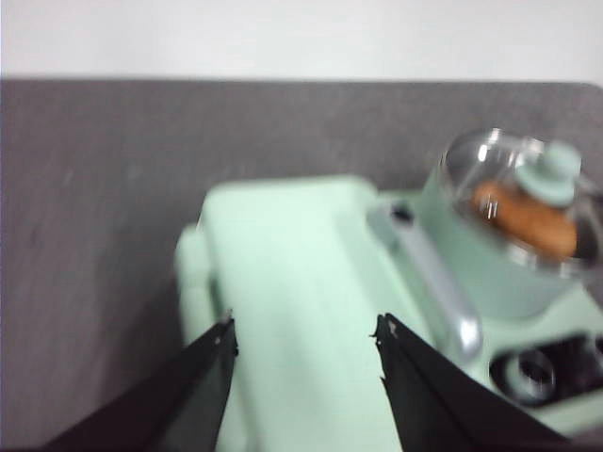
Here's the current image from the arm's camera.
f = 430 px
(1) In this wrist-cam shot, is the steamer at (x=470, y=268) right of the fingers?
Solution: Yes
(2) To center the gripper on the orange-brown potato at (x=524, y=215), go left or right?
Solution: Right
(3) The lid at (x=476, y=160): left or right of the hand?
Solution: Right
